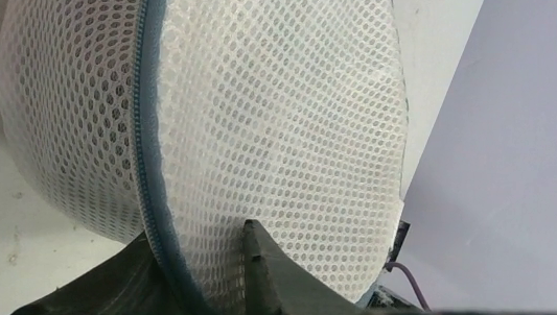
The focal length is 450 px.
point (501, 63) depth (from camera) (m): 0.72
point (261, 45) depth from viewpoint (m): 0.14
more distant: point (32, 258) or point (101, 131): point (32, 258)
